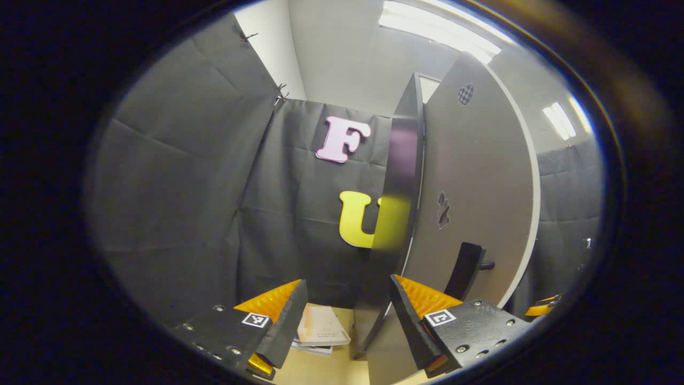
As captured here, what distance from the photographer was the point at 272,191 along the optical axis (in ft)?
2.142

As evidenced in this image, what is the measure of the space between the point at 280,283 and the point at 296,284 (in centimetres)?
62.3

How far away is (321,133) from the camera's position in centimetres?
69.5

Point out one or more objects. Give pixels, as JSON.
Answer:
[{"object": "door", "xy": [475, 176]}]

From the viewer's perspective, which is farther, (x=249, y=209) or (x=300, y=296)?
(x=249, y=209)

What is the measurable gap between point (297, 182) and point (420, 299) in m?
0.636

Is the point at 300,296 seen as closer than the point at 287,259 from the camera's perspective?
Yes

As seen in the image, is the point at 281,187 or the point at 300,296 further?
the point at 281,187

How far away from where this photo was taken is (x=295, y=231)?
630 millimetres

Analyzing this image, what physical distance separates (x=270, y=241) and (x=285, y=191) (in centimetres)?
23.9

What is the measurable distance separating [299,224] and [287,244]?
102 mm

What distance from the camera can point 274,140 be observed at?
2.249 ft

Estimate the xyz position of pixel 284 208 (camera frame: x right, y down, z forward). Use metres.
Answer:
(-0.227, 0.062, 0.644)

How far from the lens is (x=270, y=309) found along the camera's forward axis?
75 millimetres

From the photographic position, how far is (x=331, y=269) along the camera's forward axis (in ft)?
1.978

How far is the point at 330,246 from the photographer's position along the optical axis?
0.620m

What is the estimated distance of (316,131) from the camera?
0.697 m

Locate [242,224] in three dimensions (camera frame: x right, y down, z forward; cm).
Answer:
(-42.4, 14.7, 62.7)
